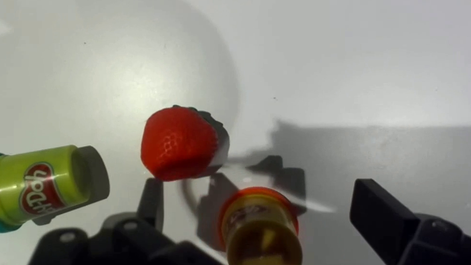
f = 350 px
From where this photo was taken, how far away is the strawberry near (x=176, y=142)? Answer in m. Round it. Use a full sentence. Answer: The strawberry near (x=176, y=142) appears at a camera distance of 0.19 m.
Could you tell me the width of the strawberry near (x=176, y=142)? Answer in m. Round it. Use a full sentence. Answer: A grasp on the strawberry near (x=176, y=142) requires a jaw opening of about 0.04 m.
